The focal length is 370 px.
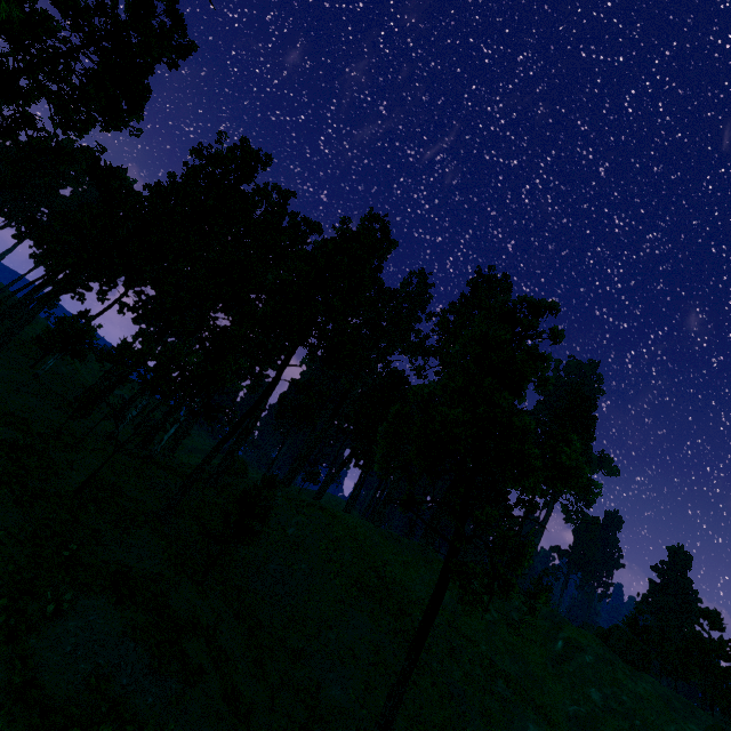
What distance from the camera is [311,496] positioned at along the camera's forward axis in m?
74.9

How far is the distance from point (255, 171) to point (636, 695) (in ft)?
184

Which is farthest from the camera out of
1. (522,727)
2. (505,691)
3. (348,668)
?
(505,691)

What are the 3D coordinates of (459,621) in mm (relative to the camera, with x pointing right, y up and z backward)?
(8190, -22286, -31766)

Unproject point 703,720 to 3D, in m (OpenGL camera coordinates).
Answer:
(27.75, -29.15, -30.05)

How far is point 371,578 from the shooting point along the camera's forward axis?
30812mm

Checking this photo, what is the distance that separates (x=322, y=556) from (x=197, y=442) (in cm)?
6004

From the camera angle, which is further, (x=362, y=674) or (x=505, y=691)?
(x=505, y=691)

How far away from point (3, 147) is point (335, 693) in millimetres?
98937

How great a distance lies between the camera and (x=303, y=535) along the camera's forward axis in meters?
29.5

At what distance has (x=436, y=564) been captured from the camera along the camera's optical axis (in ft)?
127

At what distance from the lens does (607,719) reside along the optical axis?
27906 mm

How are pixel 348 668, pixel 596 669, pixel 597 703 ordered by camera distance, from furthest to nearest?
pixel 596 669, pixel 597 703, pixel 348 668

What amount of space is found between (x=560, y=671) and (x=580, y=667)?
204cm

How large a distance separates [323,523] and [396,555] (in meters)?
10.0

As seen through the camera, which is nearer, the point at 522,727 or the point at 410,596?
the point at 522,727

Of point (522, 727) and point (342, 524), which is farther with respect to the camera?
point (342, 524)

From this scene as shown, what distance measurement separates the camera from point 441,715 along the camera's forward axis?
21172 mm

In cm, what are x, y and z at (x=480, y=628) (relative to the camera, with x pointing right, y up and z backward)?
(1017, -2332, -3238)

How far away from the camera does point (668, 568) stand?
71.9m

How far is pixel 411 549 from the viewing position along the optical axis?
128ft

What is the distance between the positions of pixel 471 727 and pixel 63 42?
57.0 meters

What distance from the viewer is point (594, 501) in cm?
7250
